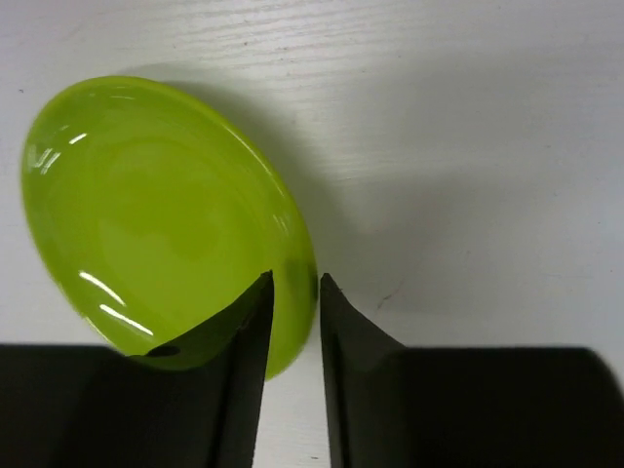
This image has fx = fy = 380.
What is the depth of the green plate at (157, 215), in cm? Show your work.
Actual size ≈ 15.9 cm
Edge pixels: (43, 107), (294, 358)
Size in the image = √((294 - 43)² + (358 - 107)²) = 355 px
Depth = focal length · actual size / size in the image = 380 · 15.9 / 355 = 17.0 cm
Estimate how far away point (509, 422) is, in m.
0.030
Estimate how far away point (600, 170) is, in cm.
14.1
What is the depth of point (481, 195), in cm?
15.3
